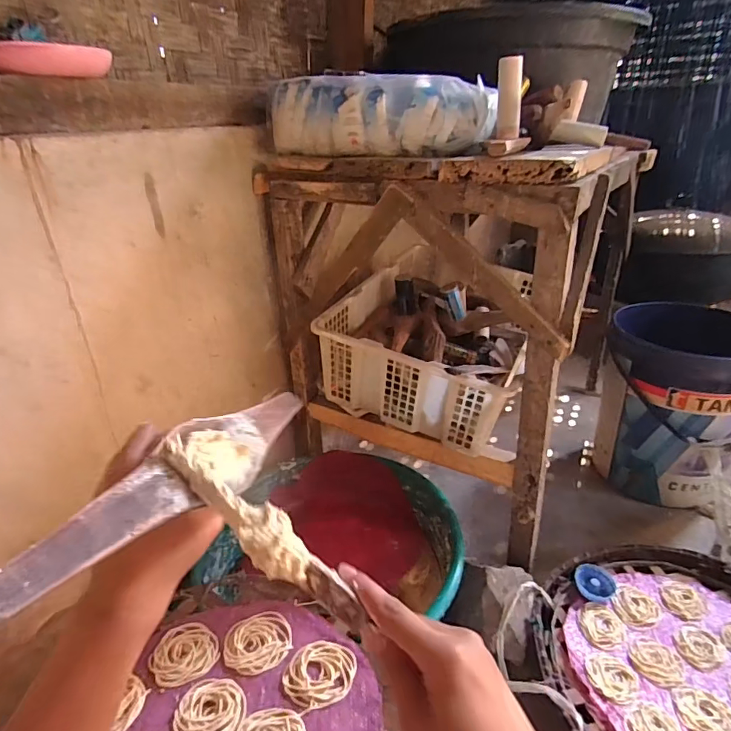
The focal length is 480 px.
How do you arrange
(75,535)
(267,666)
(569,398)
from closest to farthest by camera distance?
(75,535) → (267,666) → (569,398)

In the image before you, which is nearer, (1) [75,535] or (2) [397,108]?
(1) [75,535]

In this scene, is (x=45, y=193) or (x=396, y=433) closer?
(x=45, y=193)

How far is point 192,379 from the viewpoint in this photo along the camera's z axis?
784mm

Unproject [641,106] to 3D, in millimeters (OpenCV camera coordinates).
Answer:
(1021, -957, 1765)

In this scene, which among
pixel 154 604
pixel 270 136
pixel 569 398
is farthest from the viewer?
pixel 569 398

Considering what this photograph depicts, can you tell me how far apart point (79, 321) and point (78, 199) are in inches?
5.84

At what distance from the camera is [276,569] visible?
284mm

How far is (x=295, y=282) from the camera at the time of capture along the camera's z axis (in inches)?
34.53

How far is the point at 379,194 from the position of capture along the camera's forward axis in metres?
0.701

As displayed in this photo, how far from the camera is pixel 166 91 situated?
67.1 centimetres

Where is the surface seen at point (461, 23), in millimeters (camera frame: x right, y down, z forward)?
(182, -650, 908)

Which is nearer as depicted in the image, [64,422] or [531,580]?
[64,422]

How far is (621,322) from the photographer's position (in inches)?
41.78

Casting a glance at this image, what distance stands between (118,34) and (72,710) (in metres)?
0.863

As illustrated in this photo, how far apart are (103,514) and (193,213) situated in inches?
22.74

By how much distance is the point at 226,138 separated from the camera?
29.71 inches

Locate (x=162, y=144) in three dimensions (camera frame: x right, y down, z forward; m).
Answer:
(-0.281, -0.305, 0.660)

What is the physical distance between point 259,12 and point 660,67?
5.901 feet

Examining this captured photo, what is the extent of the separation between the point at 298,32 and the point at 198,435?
1.049 metres

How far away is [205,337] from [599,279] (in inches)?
44.16

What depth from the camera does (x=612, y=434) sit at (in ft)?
3.538

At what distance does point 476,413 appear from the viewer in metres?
0.758
